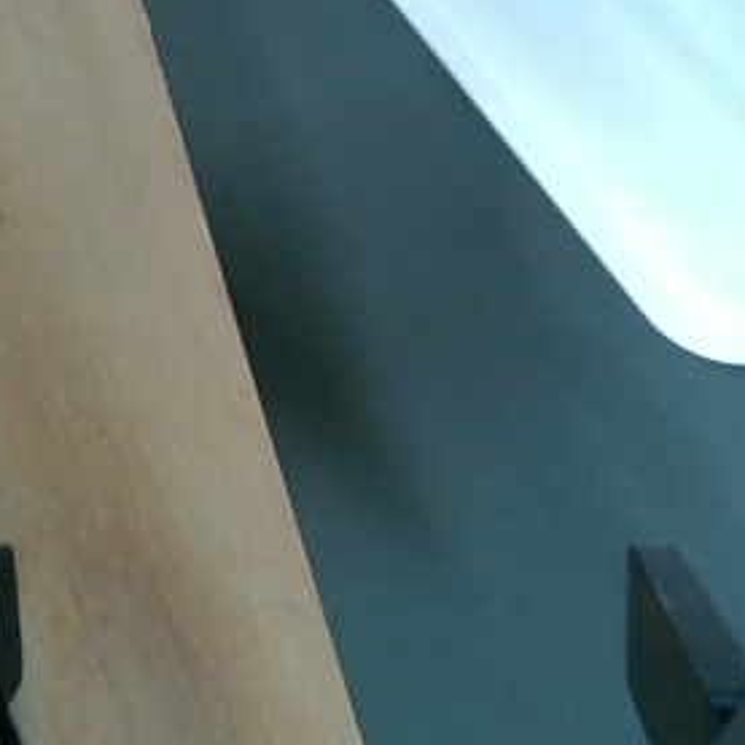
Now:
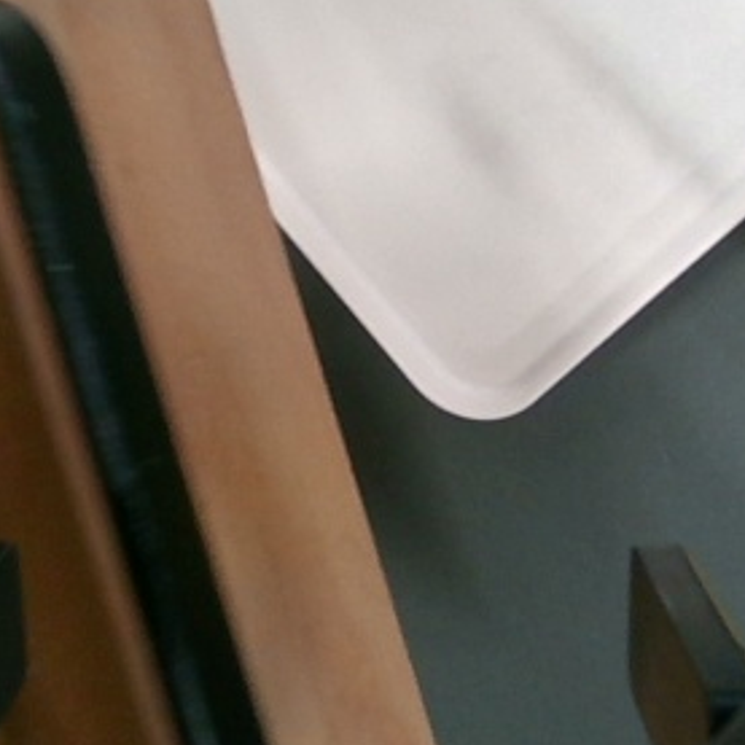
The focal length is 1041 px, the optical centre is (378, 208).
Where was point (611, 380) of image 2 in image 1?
out of view
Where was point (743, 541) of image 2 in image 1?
out of view
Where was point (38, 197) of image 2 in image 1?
moved
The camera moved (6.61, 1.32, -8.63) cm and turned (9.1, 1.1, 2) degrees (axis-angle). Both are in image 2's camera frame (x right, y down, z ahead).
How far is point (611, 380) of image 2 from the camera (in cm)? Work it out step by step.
In image 1: out of view, so can't triangulate
Depth by eye ≈ 38.5 cm
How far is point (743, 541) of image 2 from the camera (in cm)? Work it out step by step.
In image 1: out of view, so can't triangulate
Depth by eye ≈ 37.2 cm
